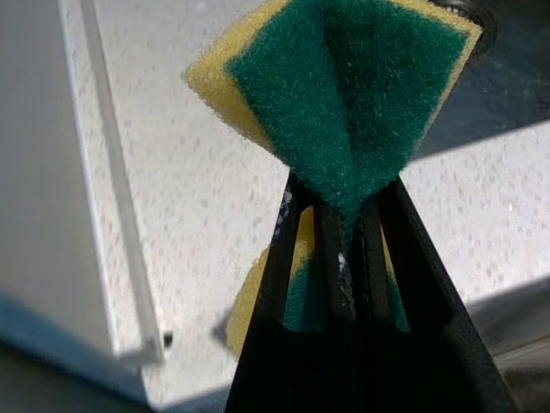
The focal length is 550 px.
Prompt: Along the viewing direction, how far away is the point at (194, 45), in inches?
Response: about 16.1 in

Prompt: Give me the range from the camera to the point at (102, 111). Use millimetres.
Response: about 345 mm

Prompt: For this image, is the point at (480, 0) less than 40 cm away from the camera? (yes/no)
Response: no

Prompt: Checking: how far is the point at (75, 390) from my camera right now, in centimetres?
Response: about 31.3 cm

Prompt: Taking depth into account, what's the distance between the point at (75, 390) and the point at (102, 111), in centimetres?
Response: about 16.6 cm

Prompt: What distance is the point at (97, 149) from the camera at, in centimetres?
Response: about 32.3 cm

